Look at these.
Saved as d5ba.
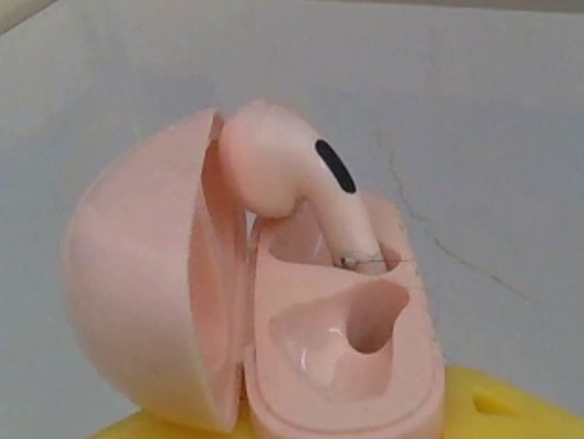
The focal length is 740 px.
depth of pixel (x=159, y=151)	8.3 cm
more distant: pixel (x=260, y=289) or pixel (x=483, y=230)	pixel (x=483, y=230)
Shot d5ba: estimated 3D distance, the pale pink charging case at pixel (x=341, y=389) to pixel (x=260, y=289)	1.5 cm
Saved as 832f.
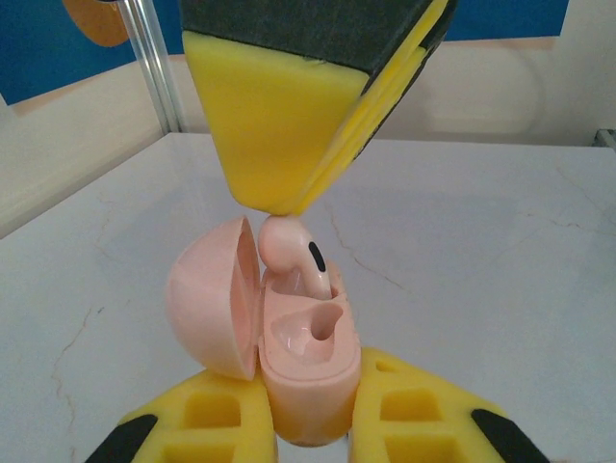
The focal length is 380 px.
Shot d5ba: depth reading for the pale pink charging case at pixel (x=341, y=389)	7.9 cm
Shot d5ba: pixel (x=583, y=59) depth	48.9 cm
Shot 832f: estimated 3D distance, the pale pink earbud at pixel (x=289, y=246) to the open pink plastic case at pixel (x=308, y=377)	3.1 cm
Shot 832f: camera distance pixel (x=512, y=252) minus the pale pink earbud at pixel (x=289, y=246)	25.8 cm
